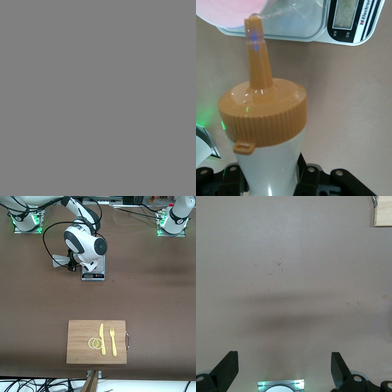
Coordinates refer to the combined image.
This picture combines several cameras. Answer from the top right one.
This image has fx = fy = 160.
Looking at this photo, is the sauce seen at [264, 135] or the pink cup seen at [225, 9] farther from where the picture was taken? The pink cup is more distant.
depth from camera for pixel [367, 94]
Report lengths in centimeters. Depth: 25.2 cm.
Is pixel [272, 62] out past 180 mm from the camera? yep
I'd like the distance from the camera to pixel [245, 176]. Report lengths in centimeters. Its depth is about 10.3 cm.
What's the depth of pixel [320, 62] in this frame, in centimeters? About 24.0 cm from the camera.
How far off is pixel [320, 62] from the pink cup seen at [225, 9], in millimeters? It's about 159 mm.
